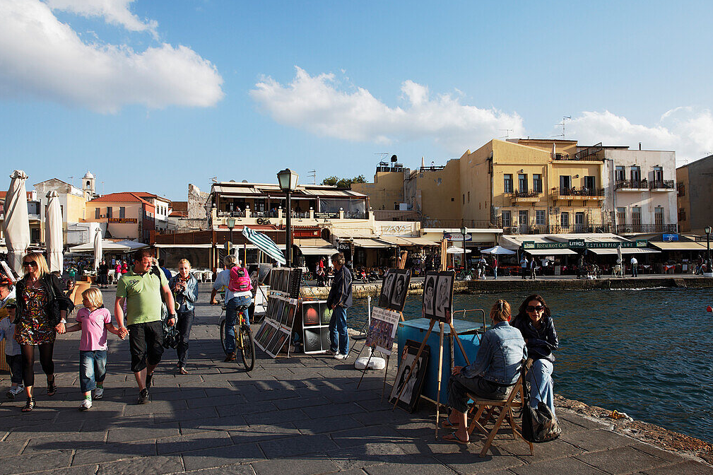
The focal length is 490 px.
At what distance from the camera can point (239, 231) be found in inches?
1385

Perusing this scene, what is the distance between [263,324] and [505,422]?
5.19 m

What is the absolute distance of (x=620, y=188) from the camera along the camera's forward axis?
134ft

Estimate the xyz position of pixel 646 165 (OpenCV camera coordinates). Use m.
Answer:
(24.59, -6.08, 41.90)

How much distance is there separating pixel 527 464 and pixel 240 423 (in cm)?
259

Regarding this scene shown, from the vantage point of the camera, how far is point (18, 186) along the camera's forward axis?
10628 millimetres

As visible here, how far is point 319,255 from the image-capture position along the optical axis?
3394 cm

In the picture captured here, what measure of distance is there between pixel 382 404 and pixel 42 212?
4138 centimetres

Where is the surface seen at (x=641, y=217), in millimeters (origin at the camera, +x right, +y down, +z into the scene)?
(23902, -1681, 41302)

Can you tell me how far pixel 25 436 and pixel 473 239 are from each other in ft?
117

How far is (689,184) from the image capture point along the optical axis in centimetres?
4588

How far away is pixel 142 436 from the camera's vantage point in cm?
433

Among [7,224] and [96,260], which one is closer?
[7,224]

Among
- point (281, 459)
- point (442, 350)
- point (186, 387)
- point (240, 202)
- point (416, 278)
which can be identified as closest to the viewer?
point (281, 459)

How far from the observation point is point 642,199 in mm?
41438

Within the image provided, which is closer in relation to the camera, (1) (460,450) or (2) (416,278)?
(1) (460,450)

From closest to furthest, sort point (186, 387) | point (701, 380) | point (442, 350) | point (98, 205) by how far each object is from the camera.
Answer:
1. point (442, 350)
2. point (186, 387)
3. point (701, 380)
4. point (98, 205)

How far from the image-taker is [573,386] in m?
8.75

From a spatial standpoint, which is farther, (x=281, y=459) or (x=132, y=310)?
(x=132, y=310)

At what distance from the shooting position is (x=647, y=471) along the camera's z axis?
3.64 meters

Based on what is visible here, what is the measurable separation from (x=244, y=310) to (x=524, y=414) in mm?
4475

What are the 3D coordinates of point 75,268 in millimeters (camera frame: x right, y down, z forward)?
(-16705, 1833, 29056)

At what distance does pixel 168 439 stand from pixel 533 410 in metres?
3.10
